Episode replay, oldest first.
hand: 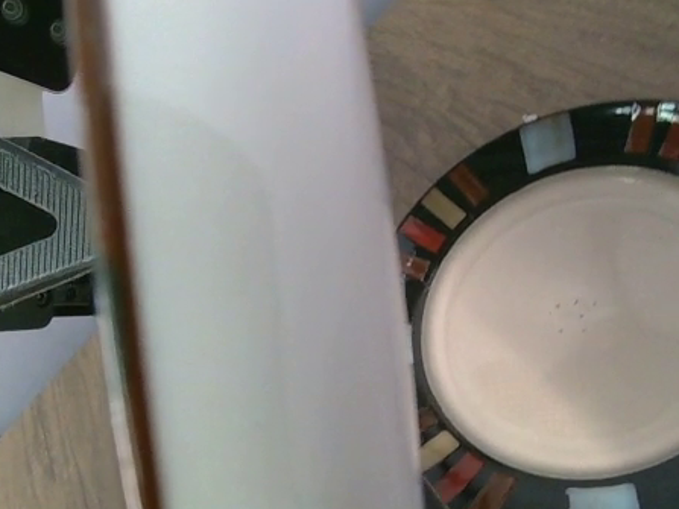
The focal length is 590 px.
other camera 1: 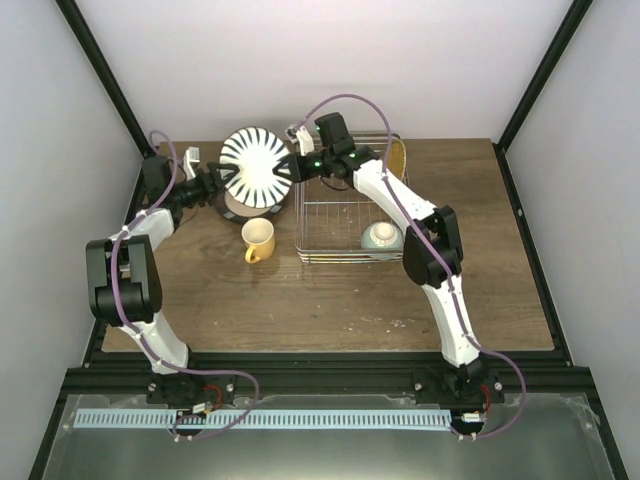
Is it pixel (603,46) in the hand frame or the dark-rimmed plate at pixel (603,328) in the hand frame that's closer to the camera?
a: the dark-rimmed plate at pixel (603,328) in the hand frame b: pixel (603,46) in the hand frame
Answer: a
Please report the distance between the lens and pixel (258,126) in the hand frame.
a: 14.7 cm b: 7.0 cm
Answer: b
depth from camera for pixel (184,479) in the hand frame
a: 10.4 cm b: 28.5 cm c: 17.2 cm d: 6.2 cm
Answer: d
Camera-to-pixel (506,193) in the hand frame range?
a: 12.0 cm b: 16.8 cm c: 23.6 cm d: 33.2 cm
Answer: d
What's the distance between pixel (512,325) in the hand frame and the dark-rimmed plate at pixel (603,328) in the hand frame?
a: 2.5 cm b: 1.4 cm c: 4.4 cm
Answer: c
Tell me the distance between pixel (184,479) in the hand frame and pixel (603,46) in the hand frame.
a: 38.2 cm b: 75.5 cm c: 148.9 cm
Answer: a
